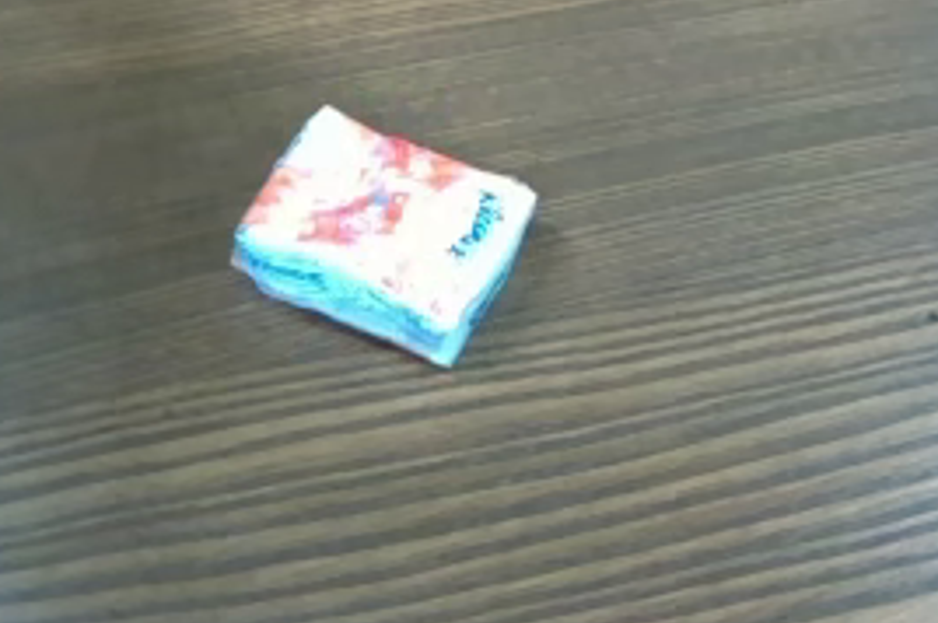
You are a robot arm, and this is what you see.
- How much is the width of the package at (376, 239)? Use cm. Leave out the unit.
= 7.1
